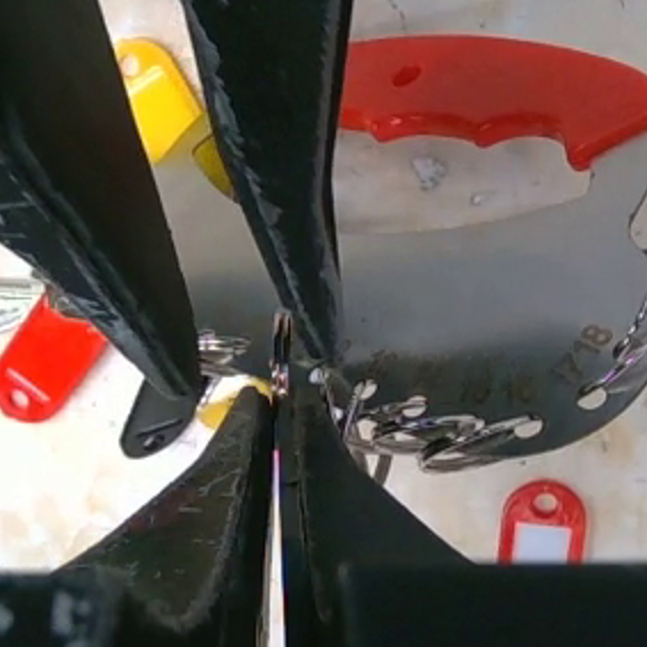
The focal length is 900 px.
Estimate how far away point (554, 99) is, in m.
0.186
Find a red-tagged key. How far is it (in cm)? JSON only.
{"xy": [542, 526], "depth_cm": 24.1}
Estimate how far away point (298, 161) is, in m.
0.101
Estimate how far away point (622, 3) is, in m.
0.215
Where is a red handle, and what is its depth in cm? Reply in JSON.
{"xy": [485, 92], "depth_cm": 18.9}
